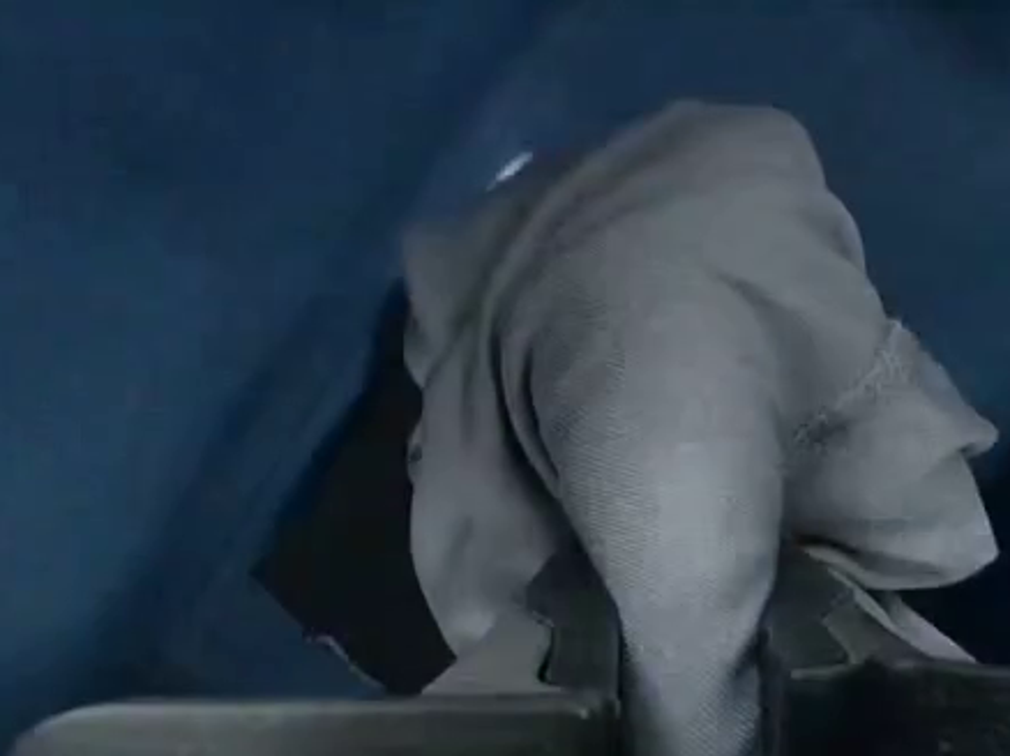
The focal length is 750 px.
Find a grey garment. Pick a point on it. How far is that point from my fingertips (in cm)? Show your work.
Where the fingertips would meet: at (644, 551), depth ≈ 11.0 cm
Grey garment: at (690, 411), depth ≈ 8.6 cm
Ahead = object depth - fingertip depth = 8.6 - 11.0 = -2.4 cm
Right of the fingertips ≈ 0.3 cm
Down from the fingertips ≈ -2.0 cm
Total distance = √(ahead² + right² + down²) = √((-2.4)² + 0.3² + (-2.0)²) = 3.1 cm
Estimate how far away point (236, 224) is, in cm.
14.8
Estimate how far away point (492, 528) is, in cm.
11.1
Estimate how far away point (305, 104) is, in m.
0.141
